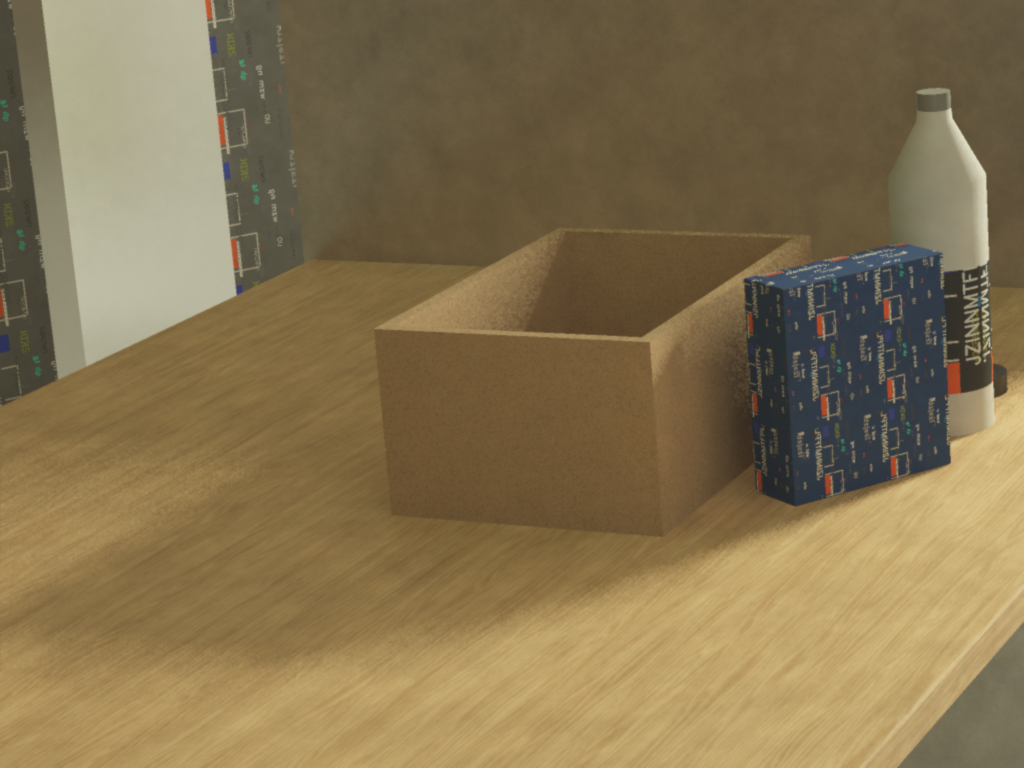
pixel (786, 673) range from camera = 2.14 metres
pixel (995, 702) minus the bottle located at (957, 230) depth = 0.70 metres
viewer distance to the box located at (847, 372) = 2.51 metres
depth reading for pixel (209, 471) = 2.75 metres
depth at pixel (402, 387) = 2.54 metres
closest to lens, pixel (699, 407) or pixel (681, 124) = Pixel (699, 407)
